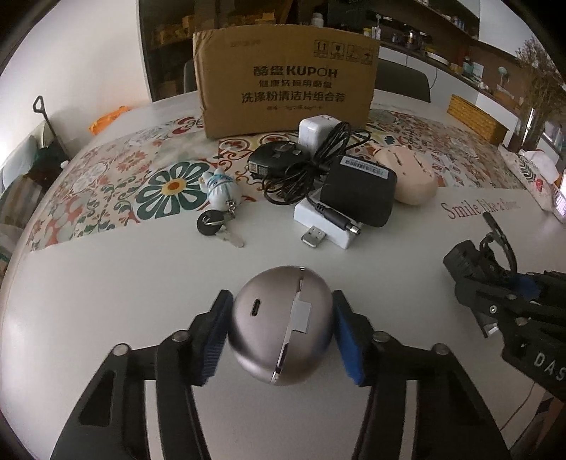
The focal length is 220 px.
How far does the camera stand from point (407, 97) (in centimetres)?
60.1

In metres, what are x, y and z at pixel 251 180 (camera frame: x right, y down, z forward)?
(-0.028, -0.057, 0.200)

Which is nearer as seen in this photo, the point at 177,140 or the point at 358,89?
the point at 358,89

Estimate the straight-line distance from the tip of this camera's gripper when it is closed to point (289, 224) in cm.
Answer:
5.9

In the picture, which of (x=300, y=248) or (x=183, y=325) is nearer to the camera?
(x=183, y=325)

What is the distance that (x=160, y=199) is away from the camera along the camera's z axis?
186mm

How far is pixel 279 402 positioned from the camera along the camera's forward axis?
0.295 ft

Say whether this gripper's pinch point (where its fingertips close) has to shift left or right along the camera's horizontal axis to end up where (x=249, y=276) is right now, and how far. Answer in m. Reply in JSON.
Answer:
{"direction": "left", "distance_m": 0.020}

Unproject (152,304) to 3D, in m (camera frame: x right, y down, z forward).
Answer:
(-0.085, 0.042, 0.122)

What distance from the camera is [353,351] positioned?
75mm

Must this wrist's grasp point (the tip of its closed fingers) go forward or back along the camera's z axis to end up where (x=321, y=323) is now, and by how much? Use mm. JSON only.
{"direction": "back", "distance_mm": 39}

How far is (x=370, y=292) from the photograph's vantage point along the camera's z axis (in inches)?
5.11

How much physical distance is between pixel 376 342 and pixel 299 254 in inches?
3.35

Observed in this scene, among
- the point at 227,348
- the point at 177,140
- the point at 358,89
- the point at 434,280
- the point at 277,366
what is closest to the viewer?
the point at 277,366

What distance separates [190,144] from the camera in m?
0.26

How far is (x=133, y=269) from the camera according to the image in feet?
0.45

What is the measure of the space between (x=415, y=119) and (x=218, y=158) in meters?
0.47

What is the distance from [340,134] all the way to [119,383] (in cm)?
23.6

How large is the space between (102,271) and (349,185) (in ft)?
0.68

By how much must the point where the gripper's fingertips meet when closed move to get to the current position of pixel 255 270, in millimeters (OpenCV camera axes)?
(-16, -16, 10)

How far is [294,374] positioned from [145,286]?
11.5 cm

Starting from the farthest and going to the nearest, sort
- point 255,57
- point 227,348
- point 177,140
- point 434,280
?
point 177,140
point 255,57
point 434,280
point 227,348

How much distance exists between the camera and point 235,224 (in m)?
0.17

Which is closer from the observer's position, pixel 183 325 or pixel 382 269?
pixel 183 325

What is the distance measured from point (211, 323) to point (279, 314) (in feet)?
0.10

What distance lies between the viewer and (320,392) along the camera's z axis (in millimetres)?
93

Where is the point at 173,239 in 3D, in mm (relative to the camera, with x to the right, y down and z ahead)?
(-84, -1, 156)
